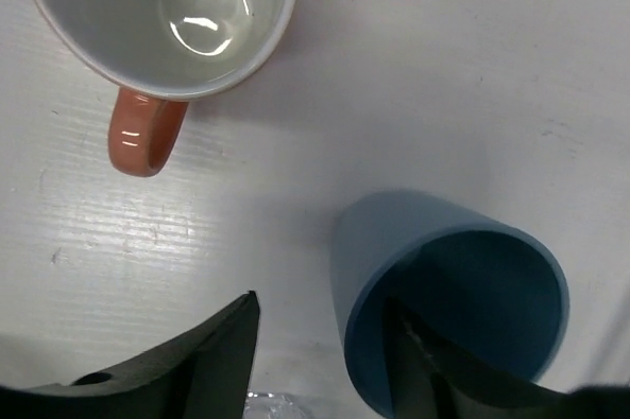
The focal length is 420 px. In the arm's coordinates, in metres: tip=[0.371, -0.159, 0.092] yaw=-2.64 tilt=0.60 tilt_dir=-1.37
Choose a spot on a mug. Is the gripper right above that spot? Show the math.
Mug: pixel (173, 51)
Going straight down, the gripper lands at: (296, 242)
Error right in the image ≈ -0.054 m
Error up in the image ≈ 0.092 m
Image right, in the arm's axes = (cos(yaw), sin(yaw)) = (cos(-2.64), sin(-2.64)) = (-0.877, -0.481)
Image up, in the arm's axes = (-sin(yaw), cos(yaw)) = (0.481, -0.877)
Move = error right × image right + error up × image up = -0.054 × (-0.877, -0.481) + 0.092 × (0.481, -0.877) = (0.092, -0.055) m
Target = tip + move = (0.371, -0.159) + (0.092, -0.055) = (0.463, -0.214) m
Distance to move = √(0.092² + (-0.055)²) = 0.107 m
Lined up (within 0.02 m)? 0.107 ≥ 0.02, so no
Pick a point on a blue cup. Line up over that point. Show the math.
Blue cup: pixel (480, 279)
Going straight down, the gripper lands at: (296, 242)
Error right in the image ≈ 0.073 m
Error up in the image ≈ -0.002 m
Image right, in the arm's axes = (cos(yaw), sin(yaw)) = (cos(-2.64), sin(-2.64)) = (-0.877, -0.481)
Image up, in the arm's axes = (-sin(yaw), cos(yaw)) = (0.481, -0.877)
Move = error right × image right + error up × image up = 0.073 × (-0.877, -0.481) + (-0.002) × (0.481, -0.877) = (-0.065, -0.033) m
Target = tip + move = (0.371, -0.159) + (-0.065, -0.033) = (0.306, -0.192) m
Distance to move = √((-0.065)² + (-0.033)²) = 0.073 m
Lined up to begin with (within 0.02 m)? 0.073 ≥ 0.02, so no
